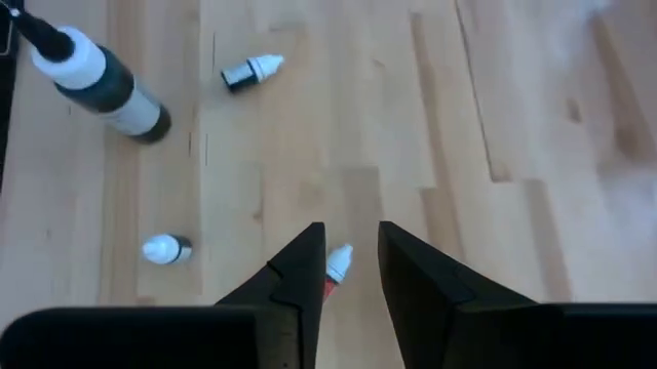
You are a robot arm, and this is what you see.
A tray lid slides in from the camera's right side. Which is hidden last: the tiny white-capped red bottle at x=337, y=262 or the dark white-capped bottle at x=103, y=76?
the dark white-capped bottle
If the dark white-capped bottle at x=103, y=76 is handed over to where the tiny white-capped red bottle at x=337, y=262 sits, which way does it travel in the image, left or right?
right
